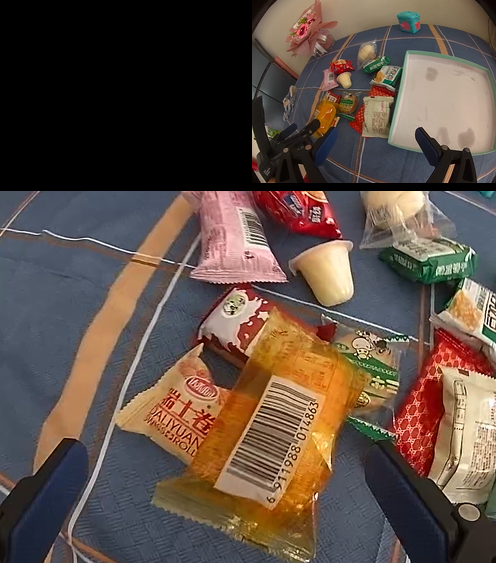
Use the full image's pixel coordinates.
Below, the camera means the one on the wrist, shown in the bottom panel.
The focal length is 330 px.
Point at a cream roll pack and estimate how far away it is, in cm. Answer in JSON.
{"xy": [171, 409], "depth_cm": 16.3}
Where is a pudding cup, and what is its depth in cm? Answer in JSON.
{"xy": [324, 271], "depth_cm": 21.0}
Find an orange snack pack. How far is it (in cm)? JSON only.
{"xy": [268, 429], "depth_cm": 12.2}
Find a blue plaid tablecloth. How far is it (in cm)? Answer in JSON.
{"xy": [21, 279], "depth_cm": 25.6}
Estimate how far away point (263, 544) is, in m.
0.12
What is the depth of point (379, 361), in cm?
18.7
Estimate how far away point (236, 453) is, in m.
0.12
